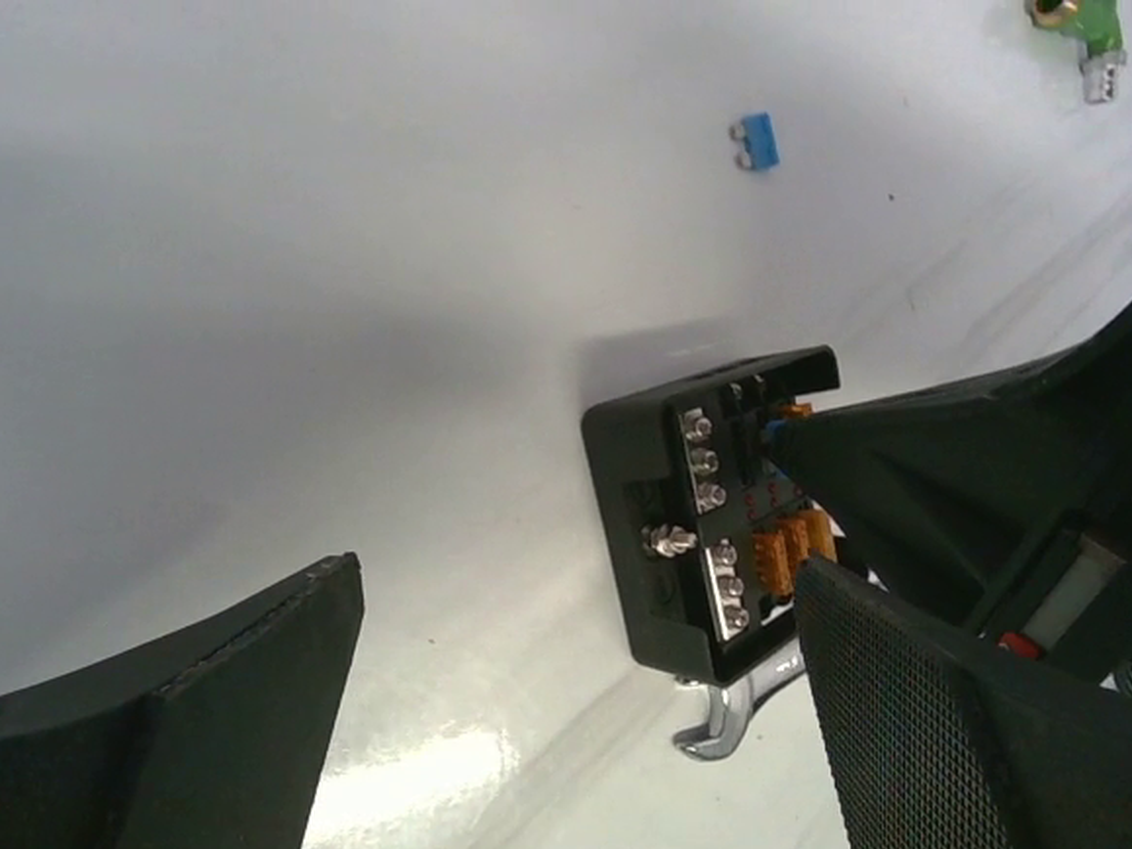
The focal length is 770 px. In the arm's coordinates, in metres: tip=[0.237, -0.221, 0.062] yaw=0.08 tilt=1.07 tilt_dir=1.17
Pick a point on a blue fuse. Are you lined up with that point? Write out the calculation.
Blue fuse: at (753, 132)
Spot straight below the gripper: (409, 546)
Error right in the image ≈ 0.133 m
Error up in the image ≈ 0.142 m
Image right, in the arm's axes = (cos(yaw), sin(yaw)) = (cos(0.08), sin(0.08)) = (0.997, 0.080)
Image up, in the arm's axes = (-sin(yaw), cos(yaw)) = (-0.080, 0.997)
Move = error right · image right + error up · image up = 0.133 · (0.997, 0.080) + 0.142 · (-0.080, 0.997) = (0.121, 0.152) m
New position = tip + move = (0.237, -0.221) + (0.121, 0.152) = (0.358, -0.069) m
Distance to move = √(0.121² + 0.152²) = 0.194 m
Lined up (within 0.02 m)? 0.194 ≥ 0.02, so no
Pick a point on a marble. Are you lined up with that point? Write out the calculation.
Marble: at (305, 268)
Spot straight below the gripper: (409, 546)
Error right in the image ≈ -0.026 m
Error up in the image ≈ 0.065 m
Image right, in the arm's axes = (cos(yaw), sin(yaw)) = (cos(0.08), sin(0.08)) = (0.997, 0.080)
Image up, in the arm's axes = (-sin(yaw), cos(yaw)) = (-0.080, 0.997)
Move = error right · image right + error up · image up = -0.026 · (0.997, 0.080) + 0.065 · (-0.080, 0.997) = (-0.031, 0.063) m
New position = tip + move = (0.237, -0.221) + (-0.031, 0.063) = (0.206, -0.158) m
Distance to move = √((-0.031)² + 0.063²) = 0.070 m
Lined up (within 0.02 m)? 0.070 ≥ 0.02, so no
